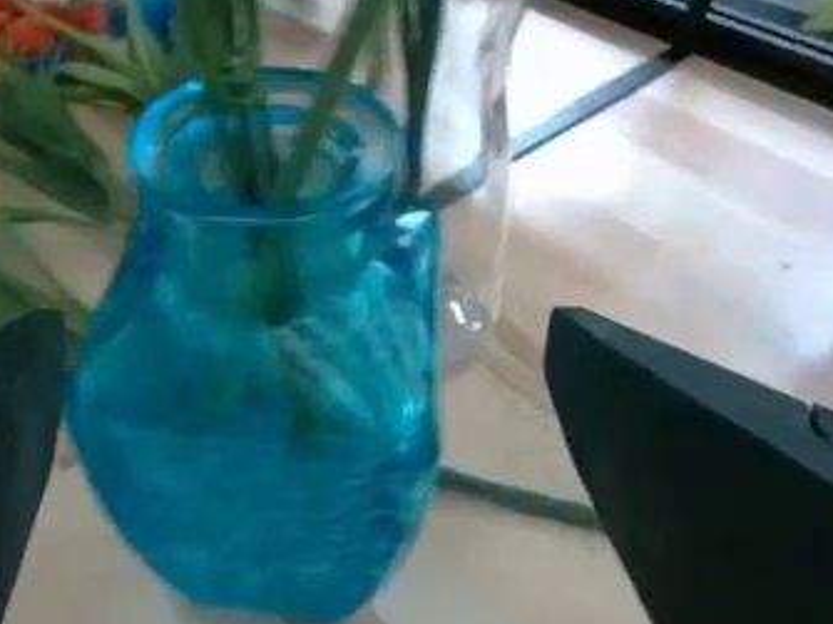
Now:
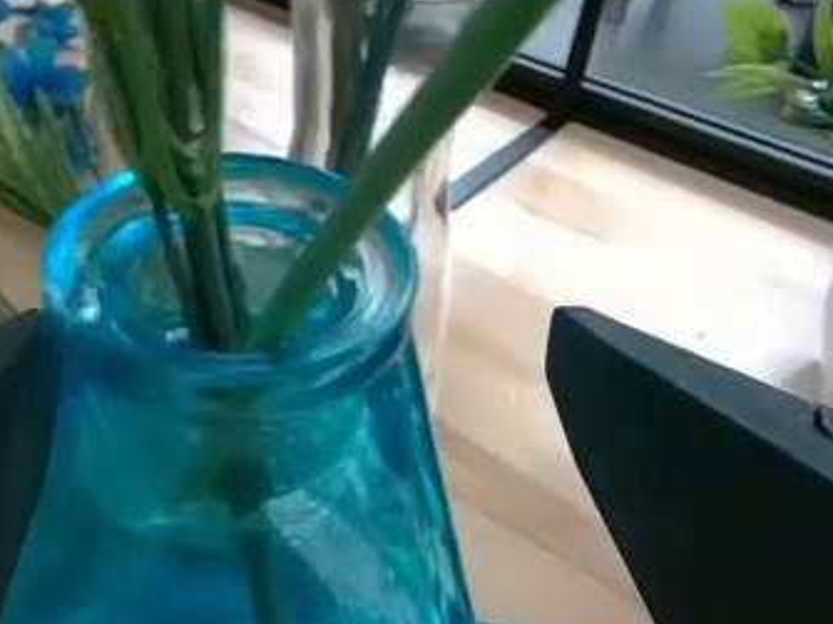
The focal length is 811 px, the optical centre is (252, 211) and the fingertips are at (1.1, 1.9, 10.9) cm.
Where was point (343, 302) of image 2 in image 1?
[344, 174]
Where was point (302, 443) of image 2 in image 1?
[310, 272]
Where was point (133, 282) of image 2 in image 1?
[198, 160]
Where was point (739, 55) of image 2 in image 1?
out of view
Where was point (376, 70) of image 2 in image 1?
[435, 4]
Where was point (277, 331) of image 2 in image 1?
[293, 194]
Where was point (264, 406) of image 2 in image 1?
[285, 245]
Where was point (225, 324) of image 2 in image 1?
[264, 191]
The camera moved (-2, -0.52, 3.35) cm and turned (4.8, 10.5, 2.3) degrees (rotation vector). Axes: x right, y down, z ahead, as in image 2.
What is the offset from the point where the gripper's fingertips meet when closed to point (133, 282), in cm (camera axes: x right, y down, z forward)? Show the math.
Same point in image 1: (198, 160)
Lens distortion: small
Corrected for the turn = (198, 160) rotated by (-4.8, -10.5, -2.3) degrees = (45, 233)
Parallax in x = 45 − 133 = -88 px
Pixels from centre = 45 − 252 = -207 px
Depth = (focal length × move right − pixels from centre × move ahead) ÷ parallax = (811 × (-2) − (-207) × 3.35) ÷ (-88) = (-1622 − (-693.45)) ÷ (-88) = -928.55 ÷ (-88) = 10.6 cm
Right of the camera = (x − centre x) × depth ÷ focal length = (133 − 252) × 10.6 ÷ 811 = -1.6 cm
Down from the camera = (y − centre y) × depth ÷ focal length = (282 − 211) × 10.6 ÷ 811 = 0.9 cm
From the fingertips = (right, down, depth) − fingertips = (-1.6, 0.9, 10.6) − (1.1, 1.9, 10.9) = (-2.7, -1.0, -0.3) cm
Is that point where the fingertips would close? maybe
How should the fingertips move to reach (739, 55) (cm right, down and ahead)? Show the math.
Same point in image 1: out of view, so can't triangulate
Depth by eye ≈ 24.7 cm
Right of the camera ≈ 15.0 cm
Down from the camera ≈ -4.8 cm
From the fingertips = (right, down, depth) − fingertips = (15.0, -4.8, 24.7) − (1.1, 1.9, 10.9) = (13.9, -6.7, 13.8) cm
Is that point where the fingertips would close? no
